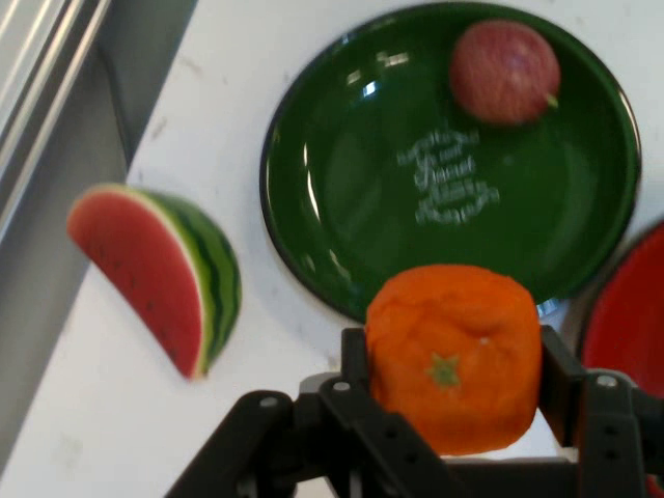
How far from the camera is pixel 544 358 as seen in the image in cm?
16.5

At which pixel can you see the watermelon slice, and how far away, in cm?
(157, 274), 38.3 cm

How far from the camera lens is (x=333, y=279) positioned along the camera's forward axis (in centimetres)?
38.2

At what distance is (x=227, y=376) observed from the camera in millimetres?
396

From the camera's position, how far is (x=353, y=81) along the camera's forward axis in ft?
1.396

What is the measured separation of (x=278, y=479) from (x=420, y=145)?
1.035ft

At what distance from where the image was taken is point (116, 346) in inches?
16.42

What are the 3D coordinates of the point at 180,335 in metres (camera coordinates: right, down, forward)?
(-0.093, 0.053, 0.383)

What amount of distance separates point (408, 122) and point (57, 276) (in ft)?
1.404

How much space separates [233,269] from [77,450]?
0.499 feet

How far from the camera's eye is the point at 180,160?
1.467ft

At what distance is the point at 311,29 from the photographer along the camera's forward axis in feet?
1.498

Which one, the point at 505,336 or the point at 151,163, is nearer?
the point at 505,336

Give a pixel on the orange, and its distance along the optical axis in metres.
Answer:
[455,358], 0.157 metres

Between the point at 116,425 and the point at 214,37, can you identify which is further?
the point at 214,37

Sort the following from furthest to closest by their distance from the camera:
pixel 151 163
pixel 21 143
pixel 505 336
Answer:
pixel 21 143, pixel 151 163, pixel 505 336

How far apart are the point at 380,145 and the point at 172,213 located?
0.466ft

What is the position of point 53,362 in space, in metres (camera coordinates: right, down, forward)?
(-0.186, 0.077, 0.423)

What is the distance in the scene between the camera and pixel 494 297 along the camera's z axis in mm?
164
